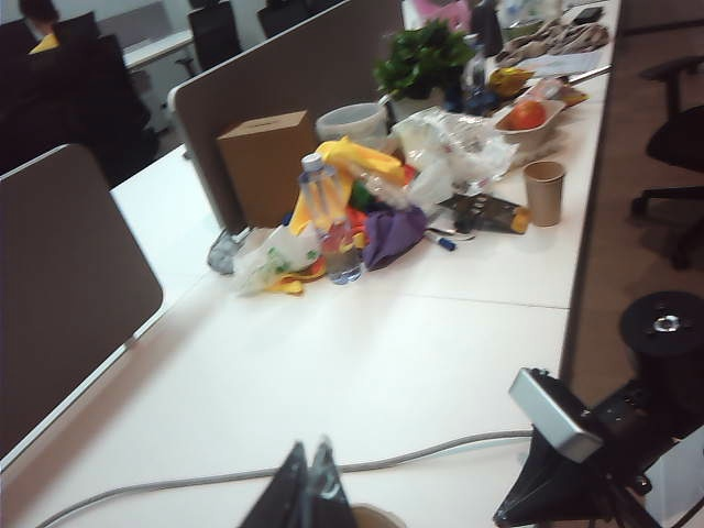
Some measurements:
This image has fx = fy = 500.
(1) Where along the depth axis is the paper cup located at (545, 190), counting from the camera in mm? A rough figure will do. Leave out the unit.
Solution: 876
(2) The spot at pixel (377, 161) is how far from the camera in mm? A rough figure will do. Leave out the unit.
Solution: 906
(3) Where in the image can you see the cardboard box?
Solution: (265, 165)
